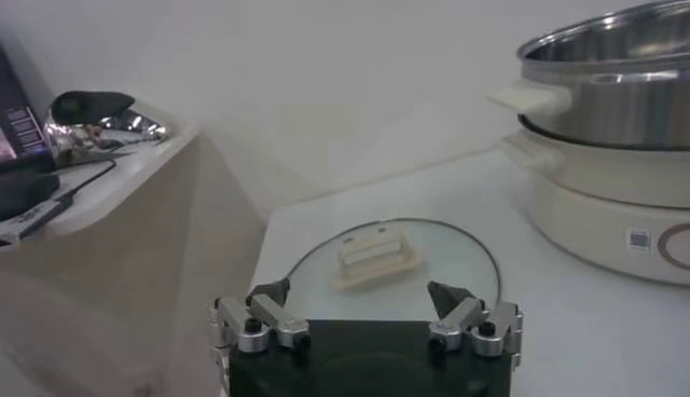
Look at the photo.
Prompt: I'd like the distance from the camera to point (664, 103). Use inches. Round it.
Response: 10 in.

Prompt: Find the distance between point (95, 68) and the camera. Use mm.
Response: 611 mm.

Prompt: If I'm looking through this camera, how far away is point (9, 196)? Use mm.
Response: 420 mm.

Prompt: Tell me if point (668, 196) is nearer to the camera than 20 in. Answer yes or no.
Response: Yes.

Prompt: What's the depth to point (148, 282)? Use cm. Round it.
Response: 80 cm.

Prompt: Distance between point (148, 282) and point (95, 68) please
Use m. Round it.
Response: 0.46 m.

